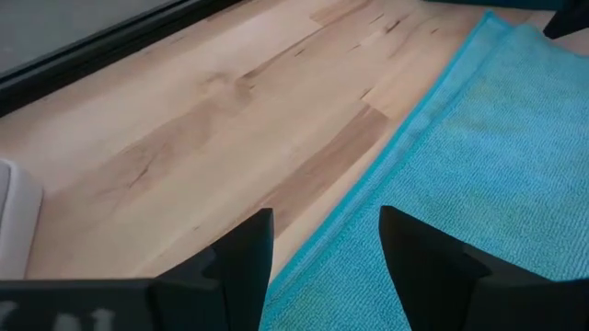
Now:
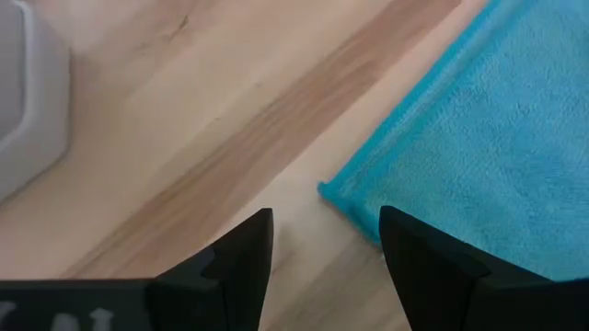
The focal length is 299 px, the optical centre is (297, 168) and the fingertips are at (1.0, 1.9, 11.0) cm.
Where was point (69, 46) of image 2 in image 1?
[43, 189]
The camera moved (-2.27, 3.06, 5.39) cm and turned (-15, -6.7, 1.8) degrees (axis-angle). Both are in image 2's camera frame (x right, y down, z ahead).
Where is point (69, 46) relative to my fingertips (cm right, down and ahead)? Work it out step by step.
In image 1: (43, 189)
Lens distortion: small
Without the rotation = (43, 189) rotated by (15, 6.7, -1.8) degrees = (95, 118)
Shift in y = 118 - 46 = 72 px
Pixels from centre = 118 - 168 = -50 px
Depth = (focal length * move down - pixels from centre * move ahead) / shift = (299 * 3.06 - (-50) * 5.39) / 72 = (914.94 - (-269.5)) / 72 = 1184.44 / 72 = 16.5 cm
Right of the camera: about -12.8 cm
Down from the camera: about -6.8 cm
Offset = (right, down, depth) - fingertips = (-12.8, -6.8, 16.5) - (1.0, 1.9, 11.0) = (-13.8, -8.7, 5.5) cm
If I closed now, would that point be between the fingertips? no
